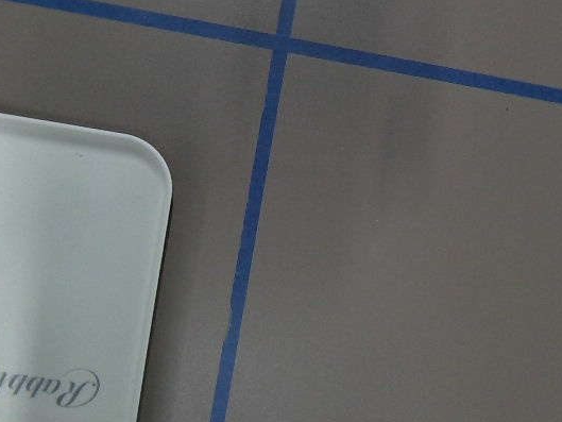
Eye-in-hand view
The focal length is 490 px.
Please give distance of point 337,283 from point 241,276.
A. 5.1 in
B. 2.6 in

B.

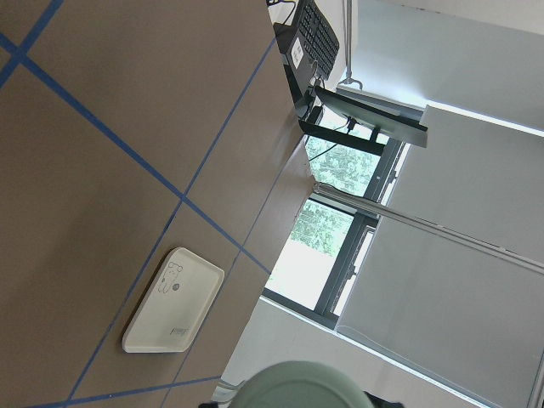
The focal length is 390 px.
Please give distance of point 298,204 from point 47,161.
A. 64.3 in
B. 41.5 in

B.

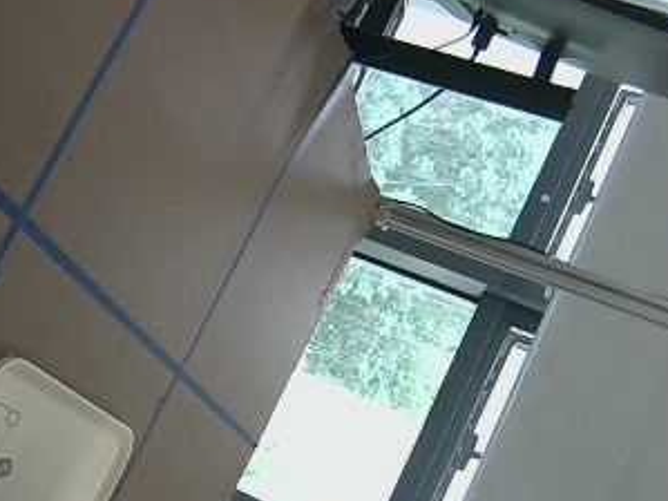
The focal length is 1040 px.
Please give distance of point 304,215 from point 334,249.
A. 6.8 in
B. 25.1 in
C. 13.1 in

A.

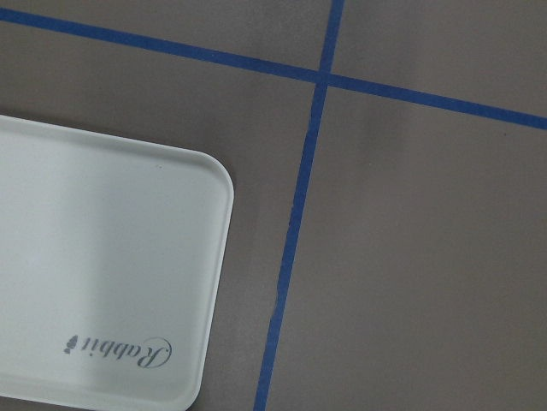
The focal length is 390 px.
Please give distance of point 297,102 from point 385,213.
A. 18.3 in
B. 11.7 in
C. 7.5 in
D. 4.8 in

D.

